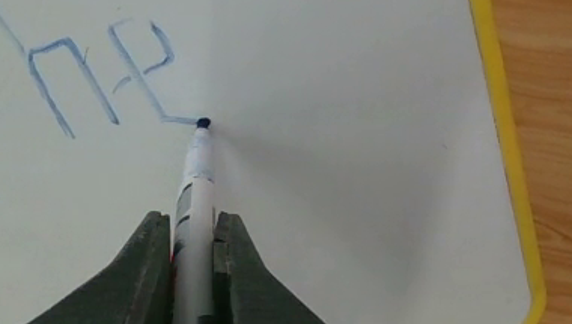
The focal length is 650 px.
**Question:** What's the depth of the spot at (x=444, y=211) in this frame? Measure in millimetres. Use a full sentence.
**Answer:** The camera sees the spot at (x=444, y=211) at a depth of 208mm.

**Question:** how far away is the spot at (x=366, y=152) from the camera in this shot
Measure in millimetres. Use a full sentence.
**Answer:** The estimated depth of the spot at (x=366, y=152) from the camera is 195mm.

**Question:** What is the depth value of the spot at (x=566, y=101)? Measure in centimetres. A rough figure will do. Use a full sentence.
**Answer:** The z-distance from the camera to the spot at (x=566, y=101) is 31cm.

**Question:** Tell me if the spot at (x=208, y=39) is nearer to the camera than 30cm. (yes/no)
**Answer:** Yes.

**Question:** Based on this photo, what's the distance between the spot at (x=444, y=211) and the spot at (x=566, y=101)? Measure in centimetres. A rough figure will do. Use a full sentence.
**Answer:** The distance from the spot at (x=444, y=211) to the spot at (x=566, y=101) is 14cm.

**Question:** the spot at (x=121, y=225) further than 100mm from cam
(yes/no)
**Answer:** Yes.

